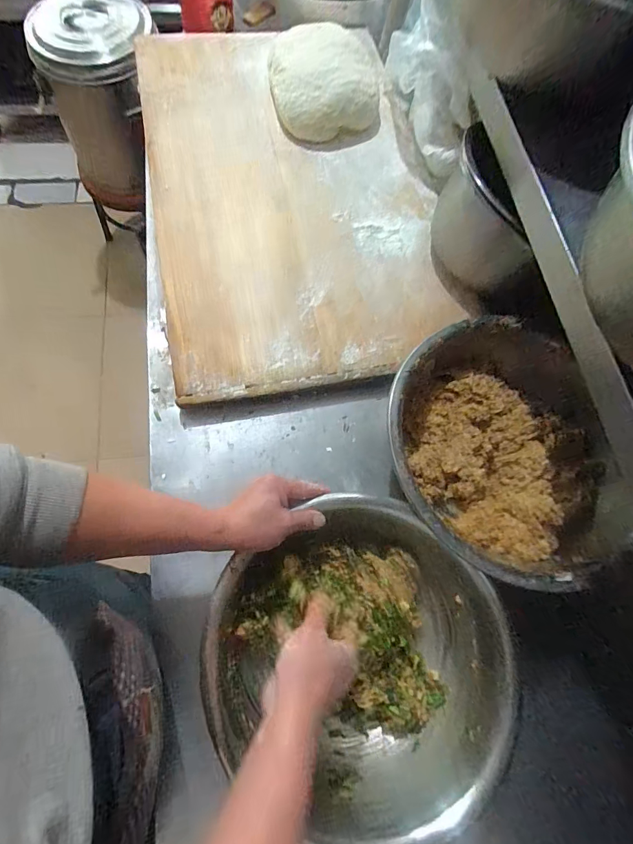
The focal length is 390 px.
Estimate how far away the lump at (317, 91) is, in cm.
78.6
